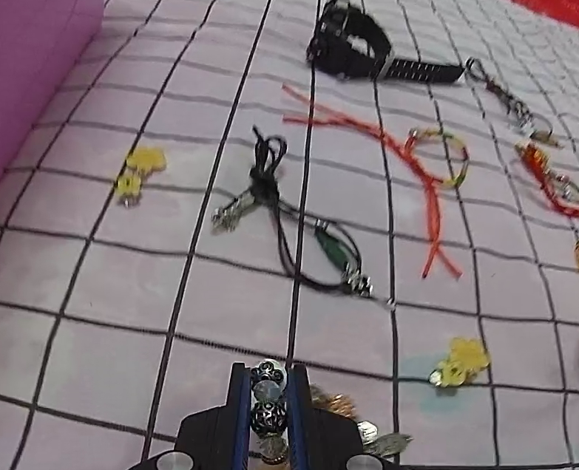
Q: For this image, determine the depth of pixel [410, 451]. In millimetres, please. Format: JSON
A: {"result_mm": 159}
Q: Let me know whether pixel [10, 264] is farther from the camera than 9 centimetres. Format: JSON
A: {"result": true}
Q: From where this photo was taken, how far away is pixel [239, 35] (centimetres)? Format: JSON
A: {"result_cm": 33}
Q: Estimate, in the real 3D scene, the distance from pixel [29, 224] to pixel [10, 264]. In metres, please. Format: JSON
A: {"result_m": 0.02}
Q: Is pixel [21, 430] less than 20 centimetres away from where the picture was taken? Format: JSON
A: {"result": true}
